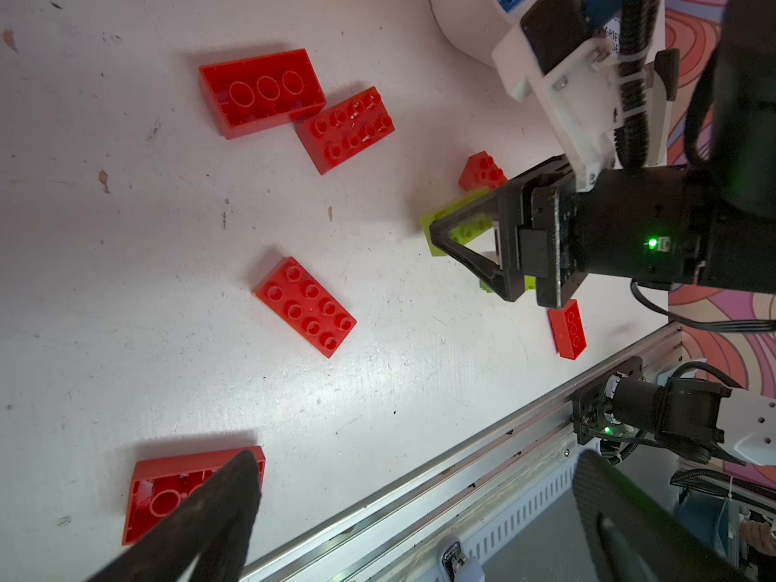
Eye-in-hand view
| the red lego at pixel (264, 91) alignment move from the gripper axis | 9.0 cm left; 9.8 cm up |
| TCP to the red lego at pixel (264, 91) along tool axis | 16.5 cm |
